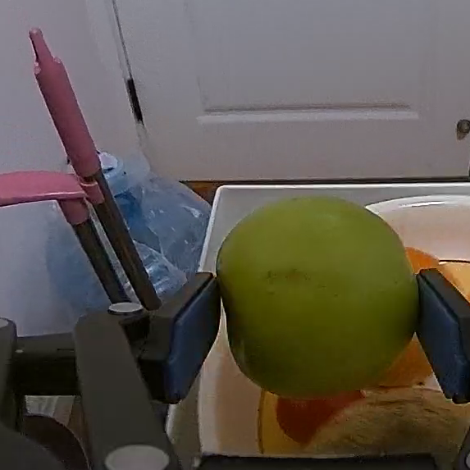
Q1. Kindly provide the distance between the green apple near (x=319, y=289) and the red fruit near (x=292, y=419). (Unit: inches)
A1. 4 in

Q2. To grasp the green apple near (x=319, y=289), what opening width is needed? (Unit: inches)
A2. 2 in

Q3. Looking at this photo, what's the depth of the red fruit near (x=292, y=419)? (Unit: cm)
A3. 21 cm

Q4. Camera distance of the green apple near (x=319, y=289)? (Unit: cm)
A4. 13 cm

